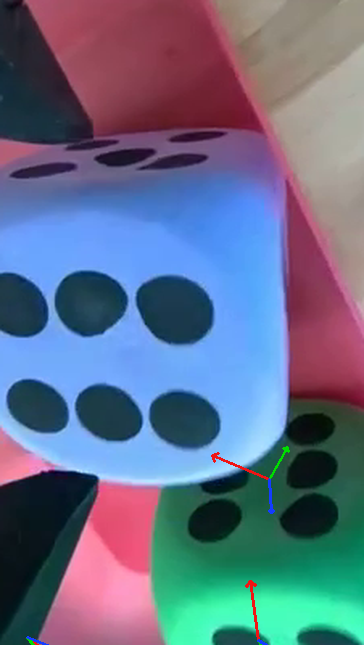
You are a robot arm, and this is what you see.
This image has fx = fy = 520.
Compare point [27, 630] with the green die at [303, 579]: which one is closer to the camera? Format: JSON {"result": "point [27, 630]"}
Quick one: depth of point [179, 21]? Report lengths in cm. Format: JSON {"result_cm": 15.5}
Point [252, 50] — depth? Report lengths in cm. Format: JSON {"result_cm": 15.7}
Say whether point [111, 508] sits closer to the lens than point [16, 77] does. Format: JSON {"result": false}
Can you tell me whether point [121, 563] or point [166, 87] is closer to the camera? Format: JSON {"result": "point [166, 87]"}
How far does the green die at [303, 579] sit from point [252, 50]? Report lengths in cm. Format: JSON {"result_cm": 15.1}
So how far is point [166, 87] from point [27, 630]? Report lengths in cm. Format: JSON {"result_cm": 14.9}
